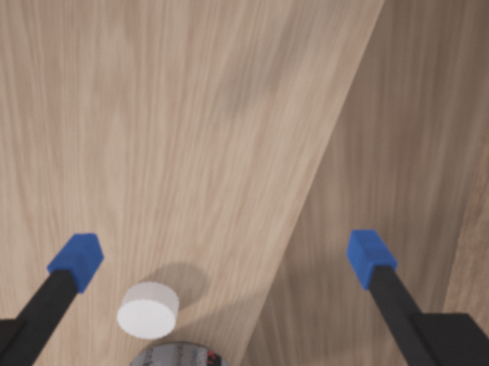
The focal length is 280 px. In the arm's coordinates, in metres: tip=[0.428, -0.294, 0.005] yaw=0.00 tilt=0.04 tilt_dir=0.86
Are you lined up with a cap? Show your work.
Cap: at (149, 310)
Going straight down, the gripper lands at: (225, 199)
Offset right in the image ≈ -0.045 m
Offset up in the image ≈ -0.061 m
Image right, in the arm's axes = (cos(yaw), sin(yaw)) = (cos(0.00), sin(0.00)) = (1.000, 0.000)
Image up, in the arm's axes = (-sin(yaw), cos(yaw)) = (0.000, 1.000)
Move = offset right × image right + offset up × image up = -0.045 × (1.000, 0.000) + (-0.061) × (0.000, 1.000) = (-0.045, -0.061) m
Goal = tip + move = (0.428, -0.294) + (-0.045, -0.061) = (0.383, -0.355) m
Distance to move = √((-0.045)² + (-0.061)²) = 0.076 m
Lined up (within 0.02 m)? 0.076 ≥ 0.02, so no
